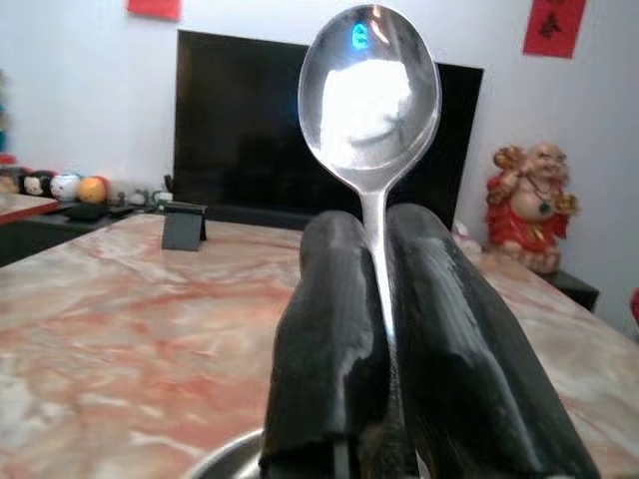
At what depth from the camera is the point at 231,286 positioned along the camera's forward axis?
1.895 ft

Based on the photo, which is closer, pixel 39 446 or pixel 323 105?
pixel 323 105

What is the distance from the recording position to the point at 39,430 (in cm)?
28.9

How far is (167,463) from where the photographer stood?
10.70 inches

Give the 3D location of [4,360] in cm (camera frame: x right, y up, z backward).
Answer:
(-28.6, -11.5, -36.2)

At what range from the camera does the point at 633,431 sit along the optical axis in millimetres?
357

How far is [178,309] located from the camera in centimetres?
49.3

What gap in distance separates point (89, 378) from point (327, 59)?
35.6 centimetres

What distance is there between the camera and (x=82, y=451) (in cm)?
27.4

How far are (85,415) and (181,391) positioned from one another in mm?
72

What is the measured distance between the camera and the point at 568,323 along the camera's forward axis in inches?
23.01

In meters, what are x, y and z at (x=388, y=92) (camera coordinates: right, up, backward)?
(0.021, 0.042, -0.118)

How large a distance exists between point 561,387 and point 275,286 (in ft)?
1.23

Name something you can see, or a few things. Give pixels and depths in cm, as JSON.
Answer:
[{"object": "spoon", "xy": [369, 96], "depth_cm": 11.9}]

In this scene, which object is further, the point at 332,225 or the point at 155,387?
the point at 155,387

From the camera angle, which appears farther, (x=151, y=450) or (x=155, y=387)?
(x=155, y=387)

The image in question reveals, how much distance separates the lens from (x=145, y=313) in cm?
47.4

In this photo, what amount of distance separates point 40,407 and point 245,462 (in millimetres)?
183
